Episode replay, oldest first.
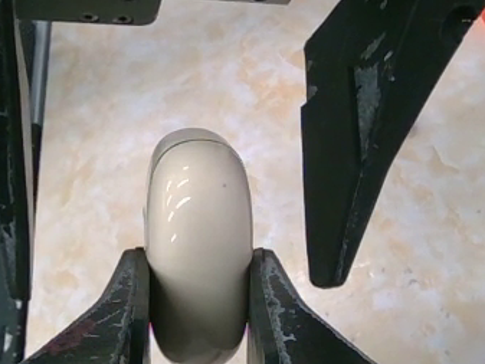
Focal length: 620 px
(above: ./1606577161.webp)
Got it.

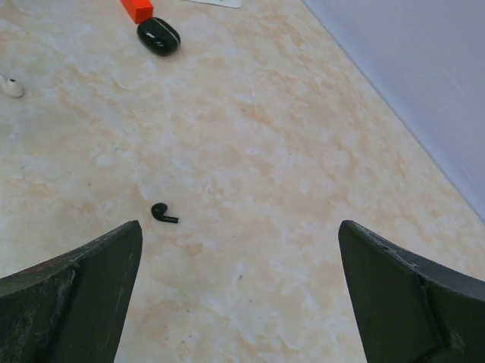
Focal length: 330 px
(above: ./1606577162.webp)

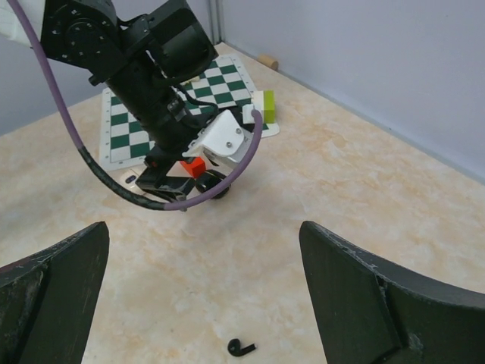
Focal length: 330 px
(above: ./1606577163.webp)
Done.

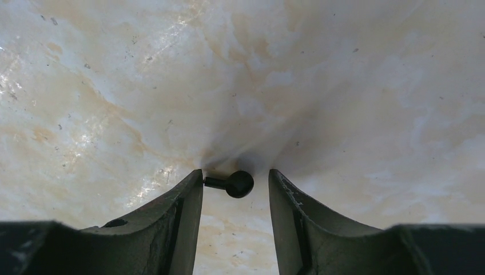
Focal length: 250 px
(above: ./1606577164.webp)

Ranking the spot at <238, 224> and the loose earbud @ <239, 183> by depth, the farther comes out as the spot at <238, 224>.
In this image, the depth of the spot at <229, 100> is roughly 12.7 cm.
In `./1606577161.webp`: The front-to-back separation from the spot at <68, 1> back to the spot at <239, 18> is 39.2 cm.
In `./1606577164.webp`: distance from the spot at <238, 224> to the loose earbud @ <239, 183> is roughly 4.6 cm
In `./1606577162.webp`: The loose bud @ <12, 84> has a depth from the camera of 33.7 cm.
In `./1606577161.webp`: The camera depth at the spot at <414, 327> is 35.9 cm.
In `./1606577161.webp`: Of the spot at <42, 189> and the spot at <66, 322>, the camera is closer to the spot at <66, 322>.
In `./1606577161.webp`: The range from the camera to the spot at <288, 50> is 51.4 cm.
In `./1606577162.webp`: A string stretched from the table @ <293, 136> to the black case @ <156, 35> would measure 22.1 cm.
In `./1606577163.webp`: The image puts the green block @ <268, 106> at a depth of 61.5 cm.
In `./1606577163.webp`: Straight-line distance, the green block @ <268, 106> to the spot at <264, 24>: 26.9 cm.
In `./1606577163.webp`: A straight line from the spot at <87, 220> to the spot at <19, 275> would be 45.1 cm long.
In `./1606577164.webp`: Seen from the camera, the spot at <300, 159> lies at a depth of 14.3 cm.
